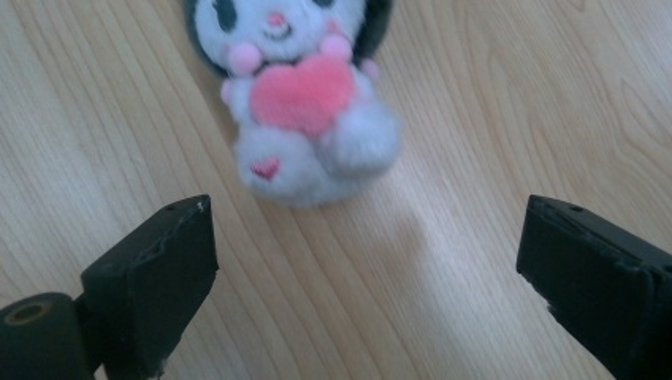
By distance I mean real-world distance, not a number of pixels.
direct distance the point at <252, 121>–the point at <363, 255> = 7 cm
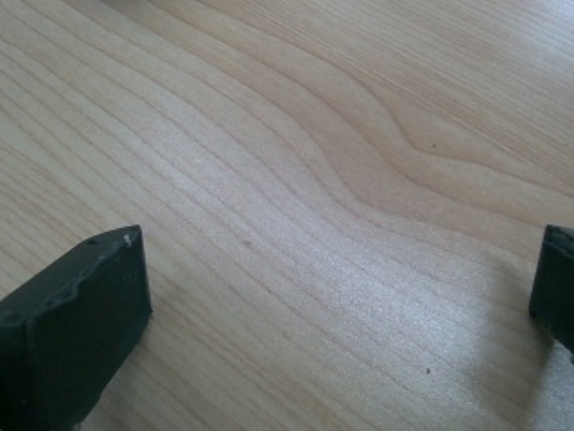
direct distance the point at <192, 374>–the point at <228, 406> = 1 cm
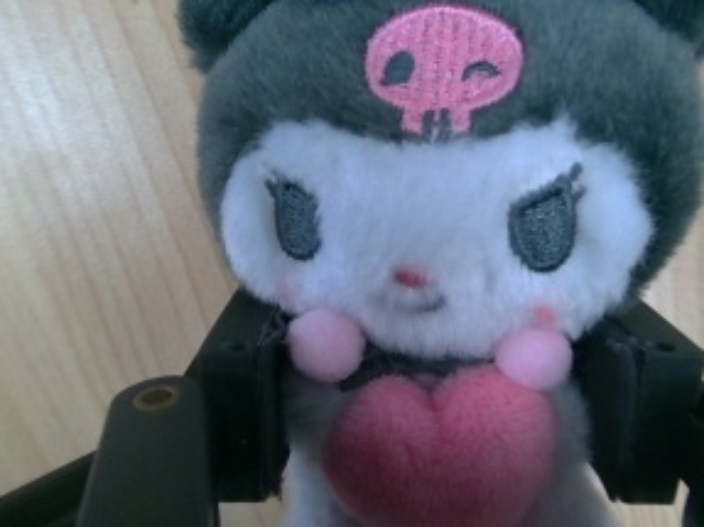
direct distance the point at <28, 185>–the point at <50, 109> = 2 cm
